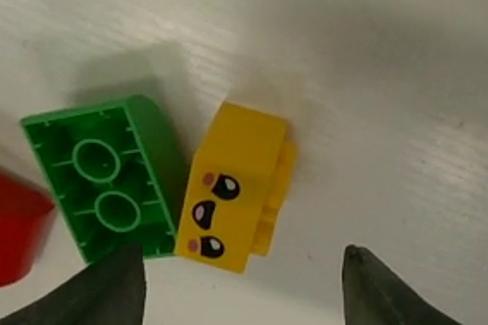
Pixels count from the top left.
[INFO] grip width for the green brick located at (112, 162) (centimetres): 3.6
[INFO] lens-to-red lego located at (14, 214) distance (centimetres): 19.9
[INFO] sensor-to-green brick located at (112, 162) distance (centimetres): 18.2
